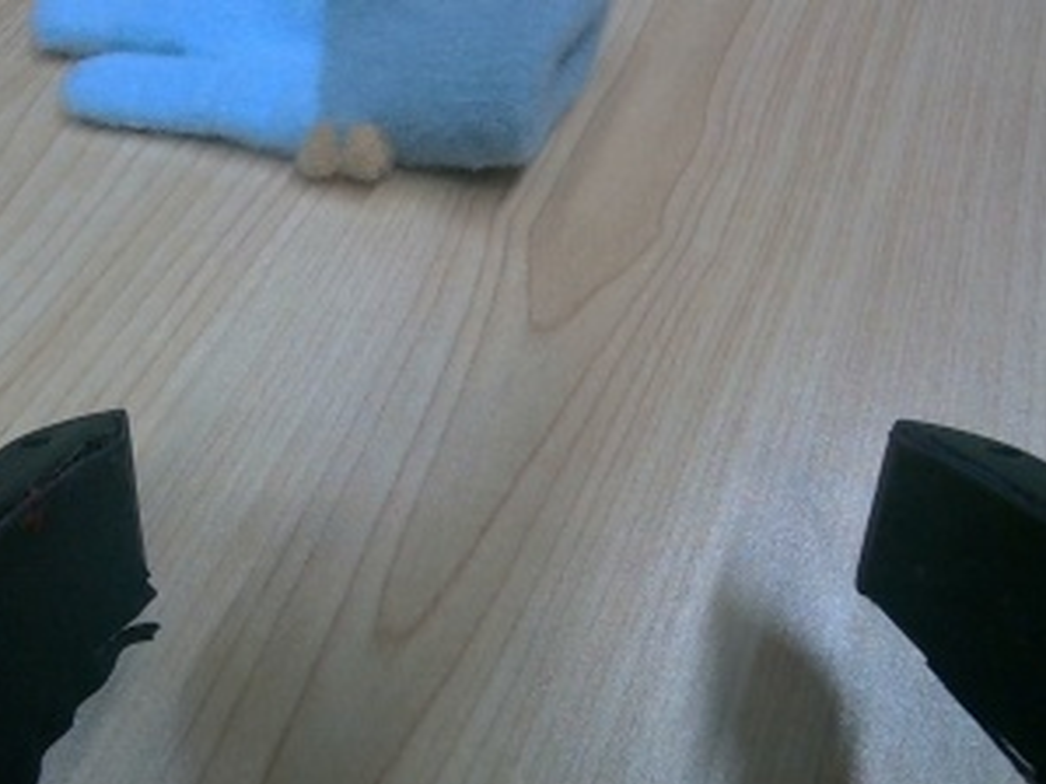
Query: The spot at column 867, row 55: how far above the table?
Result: Its height is 0.0 cm.
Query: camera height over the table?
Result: It's 10.7 cm up.
